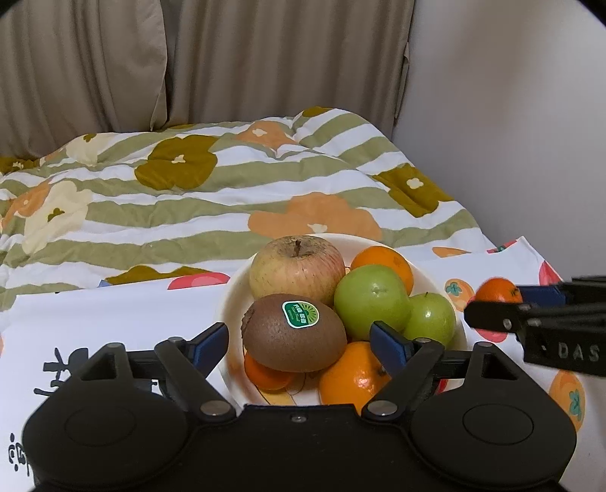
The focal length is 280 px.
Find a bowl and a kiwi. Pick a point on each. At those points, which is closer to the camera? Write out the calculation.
Bowl: pixel (236, 301), depth ≈ 21.5 cm
Kiwi: pixel (293, 333), depth ≈ 14.5 cm
Depths: 14.5 < 21.5
Closer: kiwi
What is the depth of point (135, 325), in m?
0.216
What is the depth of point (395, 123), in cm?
120.4
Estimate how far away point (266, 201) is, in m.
0.655
